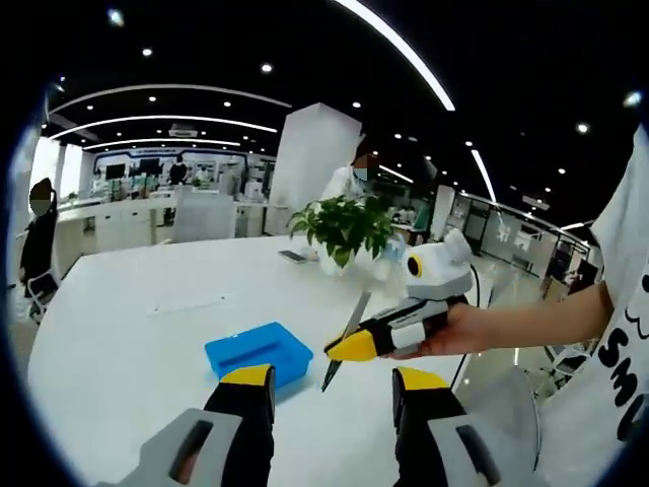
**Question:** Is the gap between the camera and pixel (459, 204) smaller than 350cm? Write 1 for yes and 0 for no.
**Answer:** 0

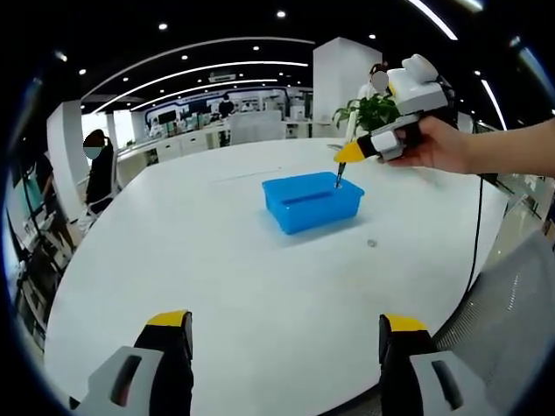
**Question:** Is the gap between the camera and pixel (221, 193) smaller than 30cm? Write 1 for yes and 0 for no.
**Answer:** 0

